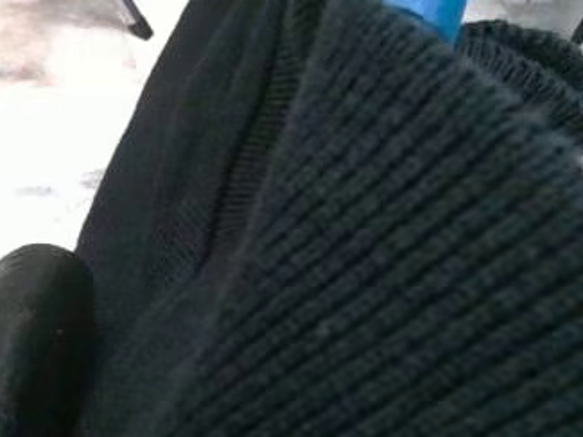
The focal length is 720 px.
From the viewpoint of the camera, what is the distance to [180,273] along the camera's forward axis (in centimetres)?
8.3

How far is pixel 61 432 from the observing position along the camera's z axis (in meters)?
0.063

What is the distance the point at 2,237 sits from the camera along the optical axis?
81.3 centimetres

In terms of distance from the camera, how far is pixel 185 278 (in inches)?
3.20

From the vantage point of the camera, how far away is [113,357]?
0.075 m

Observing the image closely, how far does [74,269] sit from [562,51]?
63 mm

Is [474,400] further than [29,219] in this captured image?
No

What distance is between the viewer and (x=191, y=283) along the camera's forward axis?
80 millimetres

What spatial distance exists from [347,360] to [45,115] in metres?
0.936

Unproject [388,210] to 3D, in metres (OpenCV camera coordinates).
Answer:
(0.007, 0.000, 0.053)

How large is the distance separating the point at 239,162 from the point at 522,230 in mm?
40

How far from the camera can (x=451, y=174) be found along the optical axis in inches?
2.08

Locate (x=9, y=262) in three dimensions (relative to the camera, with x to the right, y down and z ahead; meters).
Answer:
(-0.034, 0.005, 0.084)

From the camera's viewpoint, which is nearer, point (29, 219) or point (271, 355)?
point (271, 355)

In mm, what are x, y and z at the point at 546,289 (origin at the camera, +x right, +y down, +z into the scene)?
(18, 5, 53)

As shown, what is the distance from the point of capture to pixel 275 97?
0.083m

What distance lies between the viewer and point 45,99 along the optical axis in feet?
3.060

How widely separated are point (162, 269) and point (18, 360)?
2.6 cm

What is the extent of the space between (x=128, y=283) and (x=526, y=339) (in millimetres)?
53

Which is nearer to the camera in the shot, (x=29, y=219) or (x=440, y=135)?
(x=440, y=135)

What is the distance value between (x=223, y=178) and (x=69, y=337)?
0.026m
